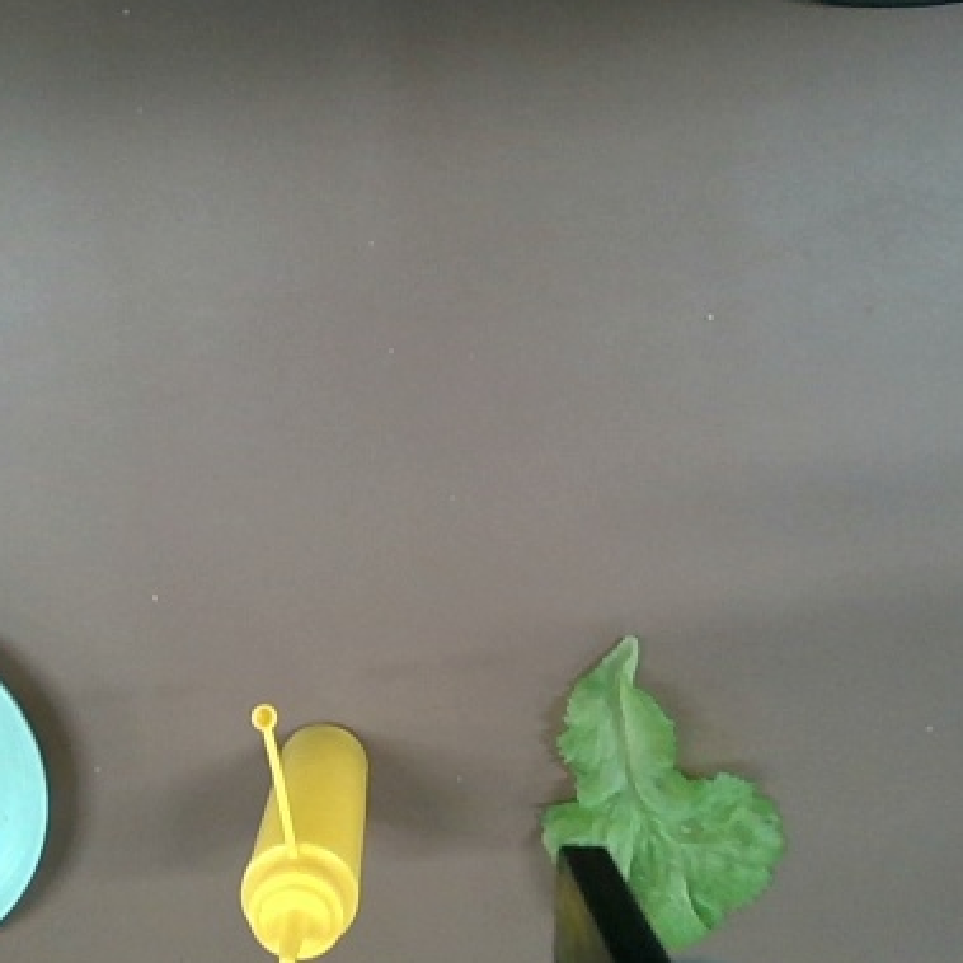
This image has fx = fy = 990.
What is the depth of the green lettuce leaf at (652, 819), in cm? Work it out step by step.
Actual size ≈ 13.8 cm
Edge pixels: (566, 715), (728, 910)
Apparent size = sqrt((728 - 566)^2 + (910 - 715)^2) = 254 px
Distance from the camera = focal length * actual size / apparent size = 990 * 13.8 / 254 = 53.8 cm
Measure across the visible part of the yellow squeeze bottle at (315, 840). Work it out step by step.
Actual size ≈ 4.5 cm
Edge pixels: (257, 837), (361, 843)
Apparent size = sqrt((361 - 257)^2 + (843 - 837)^2) = 104 px
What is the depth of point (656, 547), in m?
0.504
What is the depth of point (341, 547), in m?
0.512
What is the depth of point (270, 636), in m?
0.521
